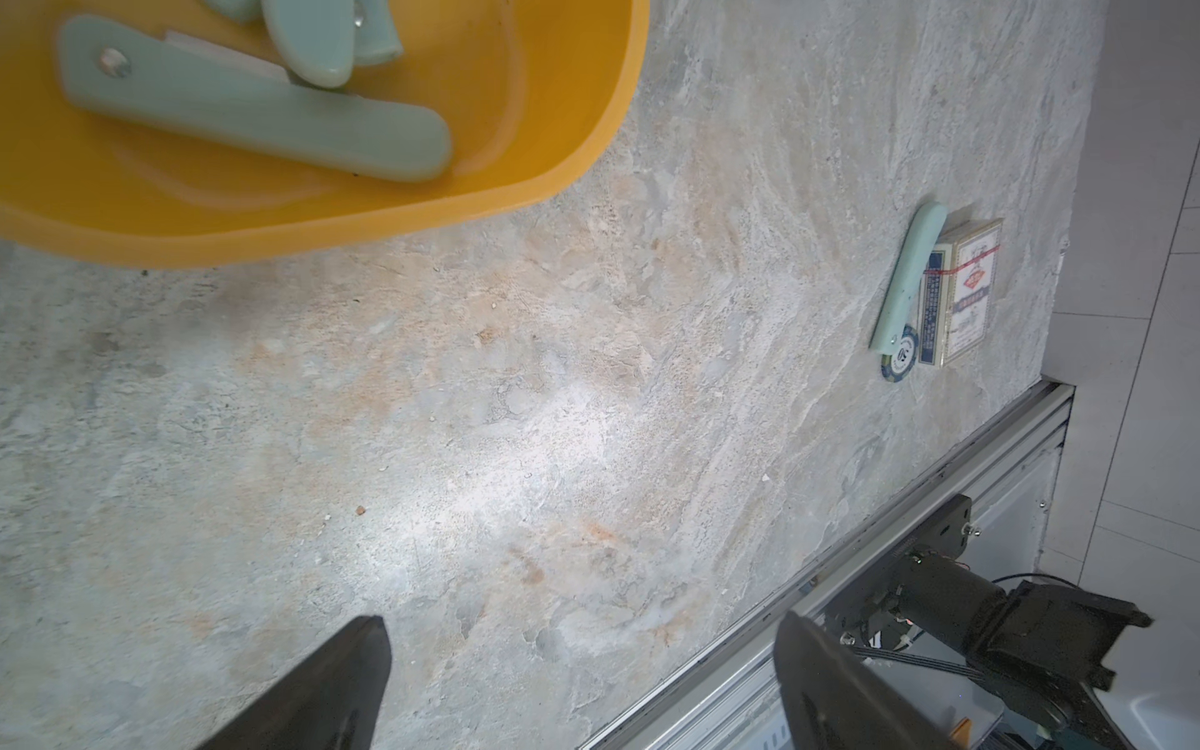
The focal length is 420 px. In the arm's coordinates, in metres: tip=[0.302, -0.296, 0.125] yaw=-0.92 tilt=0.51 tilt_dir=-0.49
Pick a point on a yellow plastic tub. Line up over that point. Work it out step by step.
Yellow plastic tub: at (131, 167)
Where the gripper would land: (475, 449)
Offset right in the picture ~ -0.091 m
Offset up in the picture ~ 0.101 m
Picture right, in the arm's axes = (cos(yaw), sin(yaw)) = (cos(-0.92), sin(-0.92)) = (0.606, -0.796)
Picture up, in the arm's axes = (-sin(yaw), cos(yaw)) = (0.796, 0.606)
Move = offset right * picture right + offset up * picture up = -0.091 * (0.606, -0.796) + 0.101 * (0.796, 0.606) = (0.025, 0.134) m
Goal = tip + move = (0.302, -0.296) + (0.025, 0.134) = (0.327, -0.162) m
Length of the move = sqrt(0.025**2 + 0.134**2) = 0.136 m
Lined up to begin with (within 0.02 m)? 0.136 >= 0.02, so no
